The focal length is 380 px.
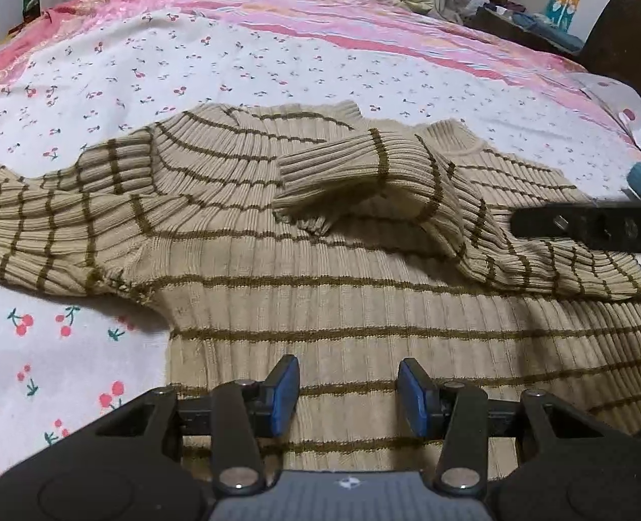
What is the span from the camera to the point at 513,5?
1606 millimetres

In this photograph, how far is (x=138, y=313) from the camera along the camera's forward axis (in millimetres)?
169

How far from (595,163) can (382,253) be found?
0.474 m

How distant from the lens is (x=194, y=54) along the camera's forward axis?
40.2 centimetres

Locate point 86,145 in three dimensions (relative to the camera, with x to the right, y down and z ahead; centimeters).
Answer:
(-18.1, -9.0, 24.1)

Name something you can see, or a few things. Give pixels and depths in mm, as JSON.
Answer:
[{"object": "white cherry-print sheet", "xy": [42, 332], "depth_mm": 148}]

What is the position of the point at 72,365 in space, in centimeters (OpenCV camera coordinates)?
(-11.9, 4.7, 14.6)

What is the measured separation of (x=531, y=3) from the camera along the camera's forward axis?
1.500 m

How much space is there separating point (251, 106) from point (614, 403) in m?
0.372

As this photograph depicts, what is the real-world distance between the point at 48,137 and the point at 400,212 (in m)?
0.284

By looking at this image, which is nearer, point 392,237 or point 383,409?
point 383,409

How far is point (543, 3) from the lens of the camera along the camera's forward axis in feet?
4.645

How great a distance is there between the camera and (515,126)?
1.476ft

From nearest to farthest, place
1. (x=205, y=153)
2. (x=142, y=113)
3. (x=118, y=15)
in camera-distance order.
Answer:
(x=205, y=153), (x=142, y=113), (x=118, y=15)

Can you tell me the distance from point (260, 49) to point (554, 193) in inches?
15.59

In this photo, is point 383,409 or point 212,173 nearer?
point 383,409

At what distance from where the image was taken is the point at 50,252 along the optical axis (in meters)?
0.154

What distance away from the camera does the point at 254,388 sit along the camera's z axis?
10.8 cm
